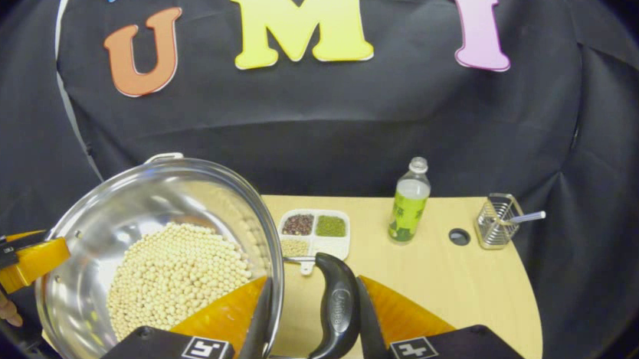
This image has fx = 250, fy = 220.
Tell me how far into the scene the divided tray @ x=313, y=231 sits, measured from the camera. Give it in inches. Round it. 21 inches from the camera.
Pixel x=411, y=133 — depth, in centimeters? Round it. 64 centimeters from the camera.
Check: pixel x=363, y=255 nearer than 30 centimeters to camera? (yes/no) No.
